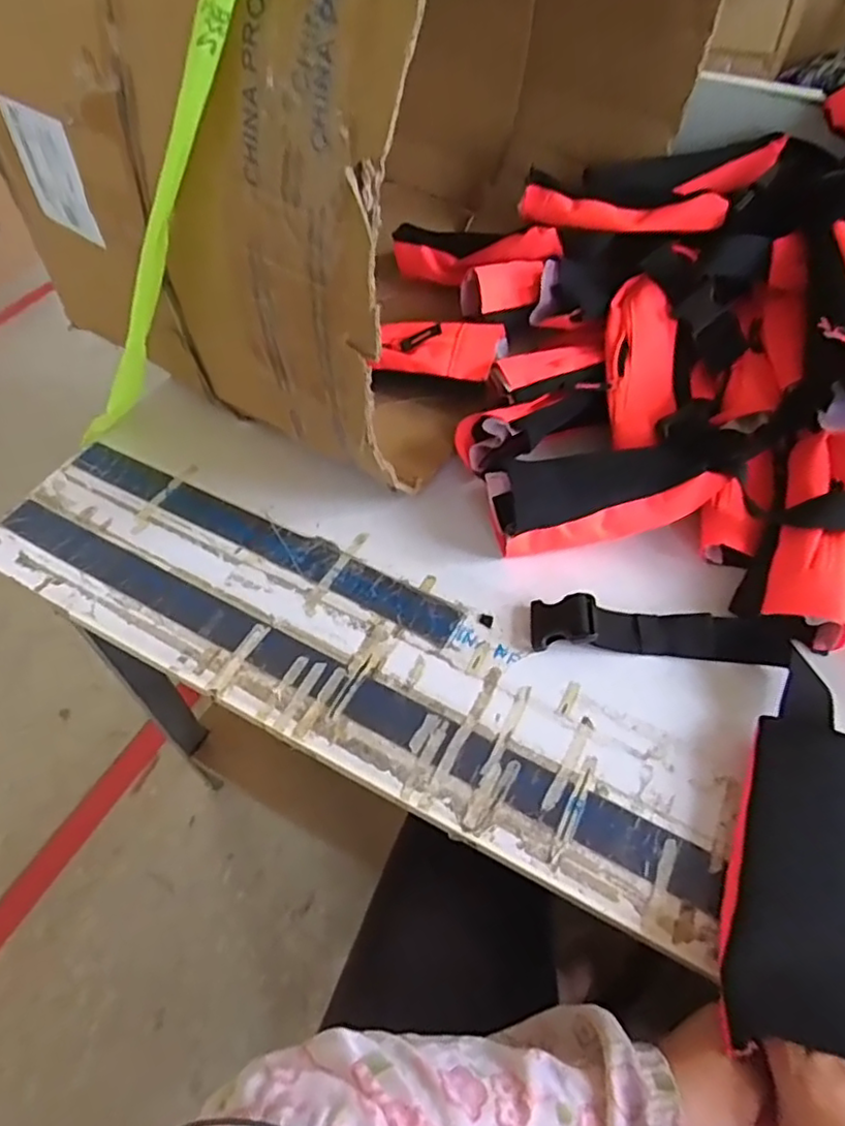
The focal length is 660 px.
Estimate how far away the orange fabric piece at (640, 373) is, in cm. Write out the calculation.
Endpoints: (640, 276), (640, 446)
True span ≈ 17.3 cm
Span in pixels = 446 - 276 = 170 px
Distance = focal length · true span / span in pixels = 660 · 17.3 / 170 = 67.2 cm
